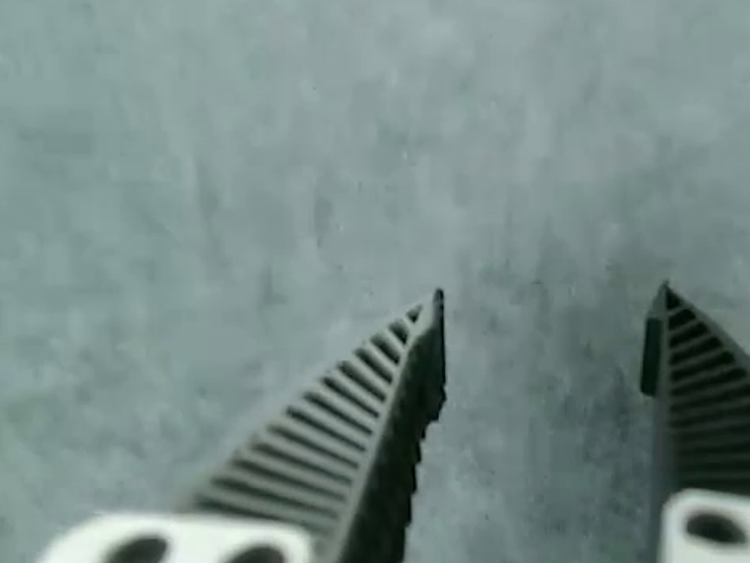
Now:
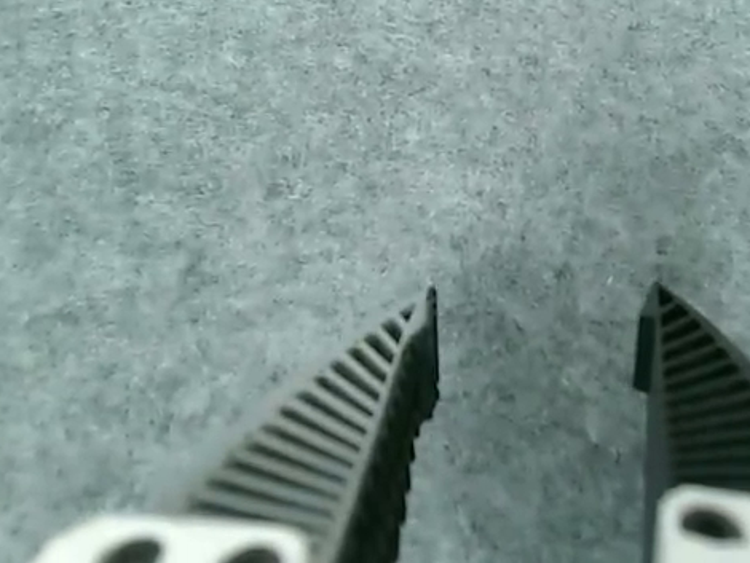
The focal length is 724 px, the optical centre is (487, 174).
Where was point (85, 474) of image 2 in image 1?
[175, 409]
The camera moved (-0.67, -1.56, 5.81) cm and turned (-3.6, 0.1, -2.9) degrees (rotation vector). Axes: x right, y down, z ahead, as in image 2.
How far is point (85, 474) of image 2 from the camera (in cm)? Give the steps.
Same point in image 1: (175, 409)
Lens distortion: small
Without the rotation = (175, 409) rotated by (3.6, -0.1, 2.9) degrees = (169, 344)
Shift in y = 344 - 474 = -130 px
Pixels from centre = 344 - 174 = 170 px
Depth = (focal length * move down - pixels from centre * move ahead) / shift = (724 * (-1.56) - 170 * 5.81) / (-130) = (-1129.44 - 987.7) / (-130) = -2117.14 / (-130) = 16.3 cm
